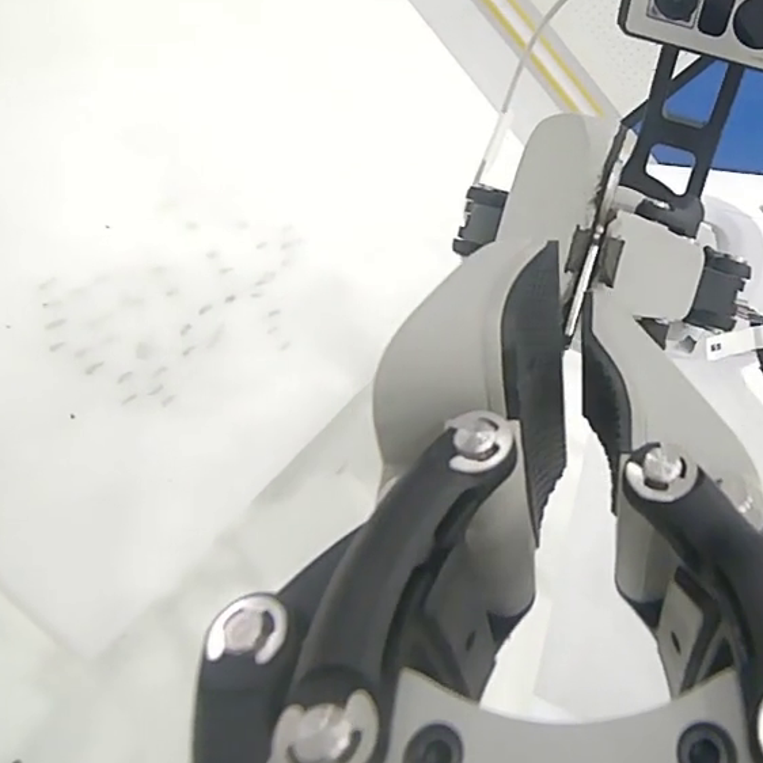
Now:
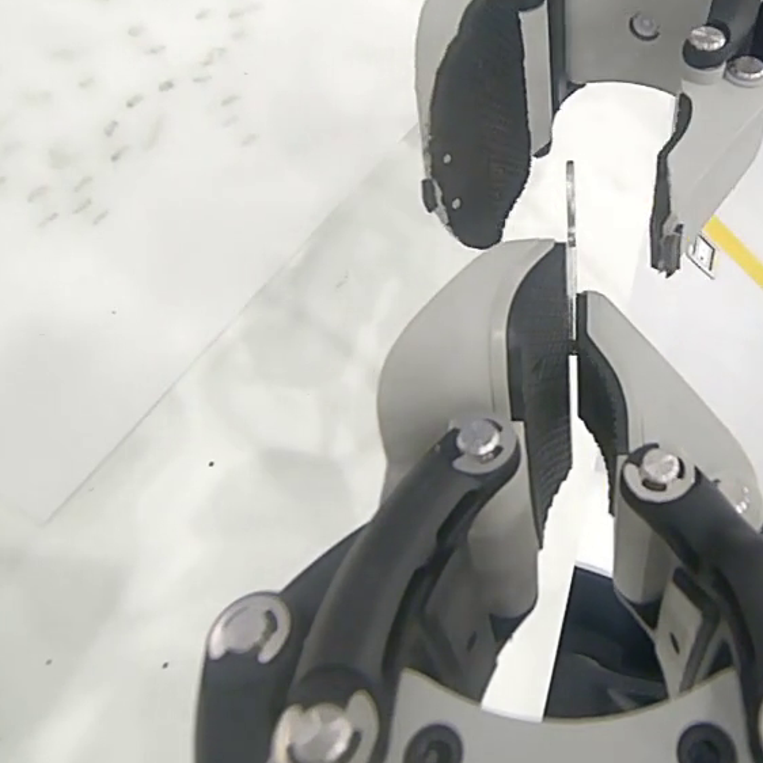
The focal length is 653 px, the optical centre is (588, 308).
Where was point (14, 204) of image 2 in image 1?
[107, 384]
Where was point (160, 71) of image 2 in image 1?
[227, 287]
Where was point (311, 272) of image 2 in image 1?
[321, 457]
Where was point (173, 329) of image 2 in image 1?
[211, 498]
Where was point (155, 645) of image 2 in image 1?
out of view
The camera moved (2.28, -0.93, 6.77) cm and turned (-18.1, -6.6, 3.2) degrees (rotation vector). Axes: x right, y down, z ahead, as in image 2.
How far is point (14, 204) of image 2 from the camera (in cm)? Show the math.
Same point in image 1: (107, 384)
Lens distortion: too large to triangulate
Depth by eye ≈ 19.5 cm
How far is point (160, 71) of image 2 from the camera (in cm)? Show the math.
Same point in image 1: (227, 287)
Lens distortion: too large to triangulate
Depth by eye ≈ 24.4 cm
